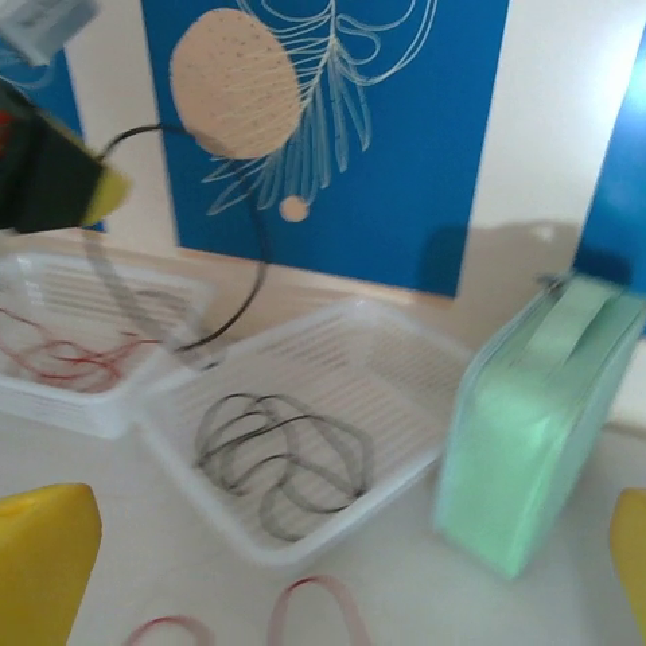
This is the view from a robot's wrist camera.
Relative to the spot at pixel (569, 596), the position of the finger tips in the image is higher.
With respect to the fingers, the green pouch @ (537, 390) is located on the right.
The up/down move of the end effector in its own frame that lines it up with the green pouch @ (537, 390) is 154 mm down.
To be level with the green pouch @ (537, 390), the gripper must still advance 268 mm.
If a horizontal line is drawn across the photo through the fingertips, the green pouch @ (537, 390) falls above it.
